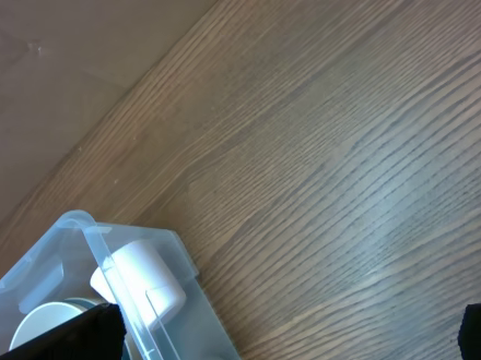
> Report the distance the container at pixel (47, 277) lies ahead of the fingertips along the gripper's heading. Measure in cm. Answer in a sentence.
Depth-wise, along the approach, the container at pixel (47, 277) lies in front of the fingers by 24.0 centimetres.
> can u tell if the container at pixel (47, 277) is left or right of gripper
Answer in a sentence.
From the hand's current position, the container at pixel (47, 277) is to the left.
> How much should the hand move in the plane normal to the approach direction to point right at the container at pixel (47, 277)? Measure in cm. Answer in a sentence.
To line the gripper up with the container at pixel (47, 277) in its own frame, it should move 26.4 centimetres left and 17.2 centimetres down.
